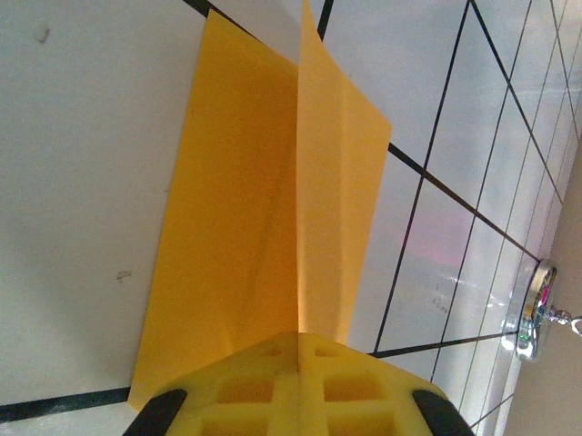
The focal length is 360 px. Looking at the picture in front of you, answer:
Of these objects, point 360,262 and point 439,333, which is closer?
point 360,262

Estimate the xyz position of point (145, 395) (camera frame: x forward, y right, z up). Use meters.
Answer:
(0.096, -0.039, -0.047)

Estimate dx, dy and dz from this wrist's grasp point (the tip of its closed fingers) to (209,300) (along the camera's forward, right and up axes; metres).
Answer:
(0.010, -0.025, 0.011)

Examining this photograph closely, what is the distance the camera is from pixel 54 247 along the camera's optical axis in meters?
0.075

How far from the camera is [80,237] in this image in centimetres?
7.8

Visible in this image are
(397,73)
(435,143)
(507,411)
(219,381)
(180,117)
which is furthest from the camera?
(507,411)

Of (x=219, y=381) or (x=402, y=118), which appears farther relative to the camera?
(x=402, y=118)

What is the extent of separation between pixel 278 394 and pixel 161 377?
0.050m

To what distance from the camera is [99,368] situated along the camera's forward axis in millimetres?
86

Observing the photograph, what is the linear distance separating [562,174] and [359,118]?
1.679ft

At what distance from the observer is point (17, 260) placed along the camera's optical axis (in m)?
0.071

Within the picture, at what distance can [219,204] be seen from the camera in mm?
101

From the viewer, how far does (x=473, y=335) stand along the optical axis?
319mm

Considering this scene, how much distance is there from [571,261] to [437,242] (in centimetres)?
46.6

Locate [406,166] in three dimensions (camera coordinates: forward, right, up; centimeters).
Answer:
(17.6, 5.7, 2.6)

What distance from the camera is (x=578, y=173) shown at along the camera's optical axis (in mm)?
560

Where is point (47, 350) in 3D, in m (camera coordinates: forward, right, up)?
(0.077, -0.053, -0.028)

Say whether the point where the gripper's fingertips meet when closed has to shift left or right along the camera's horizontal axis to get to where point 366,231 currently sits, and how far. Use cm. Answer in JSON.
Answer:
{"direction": "right", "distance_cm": 3.3}

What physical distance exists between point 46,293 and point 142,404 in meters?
0.041

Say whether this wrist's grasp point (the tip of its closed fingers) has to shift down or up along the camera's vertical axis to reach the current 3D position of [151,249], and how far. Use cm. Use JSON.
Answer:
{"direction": "up", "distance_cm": 2.7}

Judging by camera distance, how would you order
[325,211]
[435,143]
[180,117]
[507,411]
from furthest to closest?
[507,411], [435,143], [325,211], [180,117]

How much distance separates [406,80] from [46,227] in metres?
0.150

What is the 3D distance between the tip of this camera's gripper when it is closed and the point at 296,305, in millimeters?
38

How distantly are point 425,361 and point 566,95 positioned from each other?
38.2 centimetres

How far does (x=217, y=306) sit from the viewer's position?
10.7cm

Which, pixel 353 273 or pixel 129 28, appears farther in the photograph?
pixel 353 273

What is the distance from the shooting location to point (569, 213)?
55.3cm
